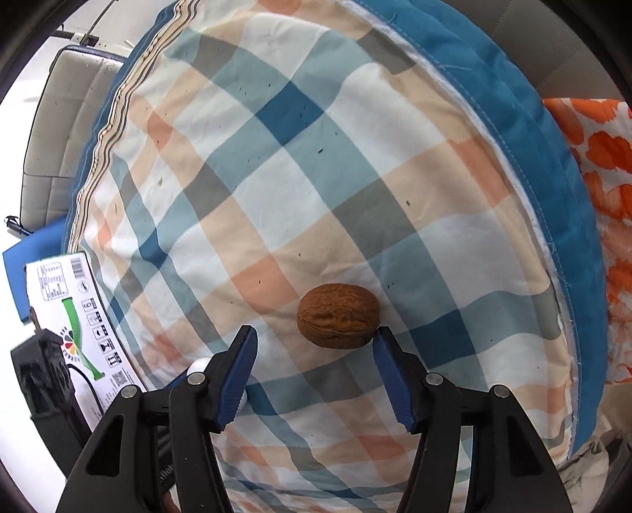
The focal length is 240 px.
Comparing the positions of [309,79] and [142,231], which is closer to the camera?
[309,79]

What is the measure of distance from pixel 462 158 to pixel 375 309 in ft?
0.301

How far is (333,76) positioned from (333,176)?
0.060 meters

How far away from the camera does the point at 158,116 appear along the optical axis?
0.155m

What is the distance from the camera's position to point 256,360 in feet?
0.615

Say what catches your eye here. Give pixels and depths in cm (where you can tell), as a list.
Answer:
- printed cardboard box (79, 316)
- brown walnut (339, 316): 12.0 cm
- beige padded seat (51, 138)
- case (198, 365)

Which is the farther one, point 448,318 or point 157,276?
point 157,276

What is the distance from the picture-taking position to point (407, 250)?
0.124 m

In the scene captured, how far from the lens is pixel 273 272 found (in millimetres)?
163

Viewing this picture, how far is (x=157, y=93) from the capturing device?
0.471 feet

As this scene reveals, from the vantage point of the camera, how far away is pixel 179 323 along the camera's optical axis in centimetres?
21.5

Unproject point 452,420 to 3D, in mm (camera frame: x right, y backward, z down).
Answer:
(40, -52, 44)

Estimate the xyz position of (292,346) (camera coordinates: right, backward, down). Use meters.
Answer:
(-0.015, -0.171, 0.057)

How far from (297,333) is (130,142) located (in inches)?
10.05

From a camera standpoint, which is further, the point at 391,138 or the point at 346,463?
the point at 346,463

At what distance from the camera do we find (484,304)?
0.110 m

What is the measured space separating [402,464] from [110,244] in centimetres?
42.4

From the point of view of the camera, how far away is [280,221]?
151 millimetres
